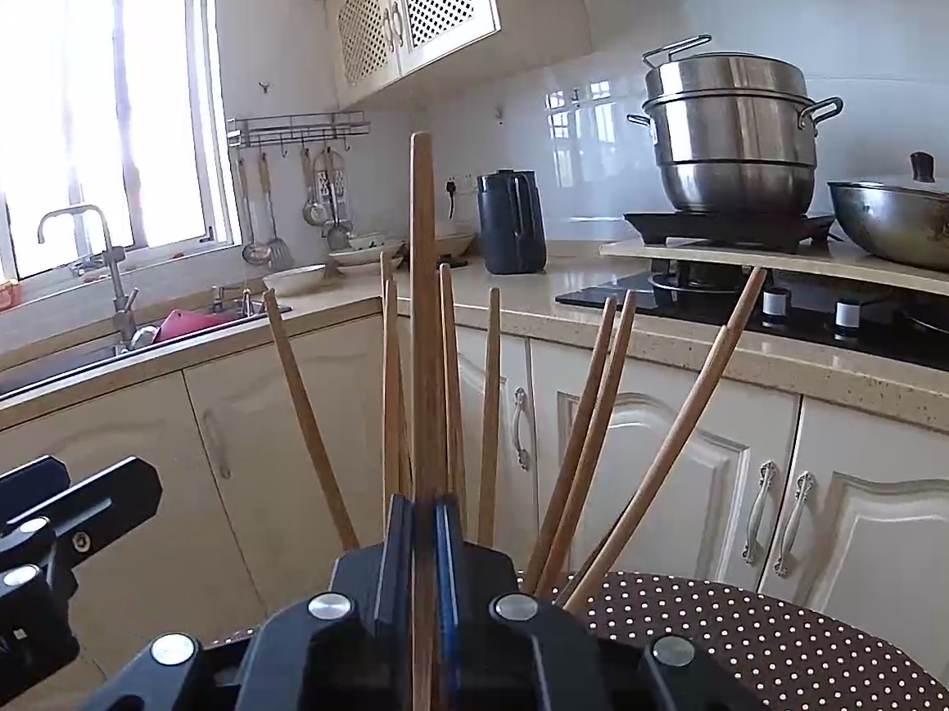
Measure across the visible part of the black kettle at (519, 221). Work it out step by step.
Real span ≈ 13.6 cm
Opposite edges: (479, 223), (542, 220)
Apparent span = √((542 − 479)² + (223 − 220)²) = 63 px
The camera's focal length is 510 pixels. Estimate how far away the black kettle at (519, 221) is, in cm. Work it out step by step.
Depth = focal length × real span / apparent span = 510 × 13.6 / 63 = 110.1 cm
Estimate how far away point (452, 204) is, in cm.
163.0
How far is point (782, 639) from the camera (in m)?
0.216
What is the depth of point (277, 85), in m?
1.313
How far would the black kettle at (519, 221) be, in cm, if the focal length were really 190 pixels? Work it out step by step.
Depth = focal length × real span / apparent span = 190 × 13.6 / 63 = 41.0 cm
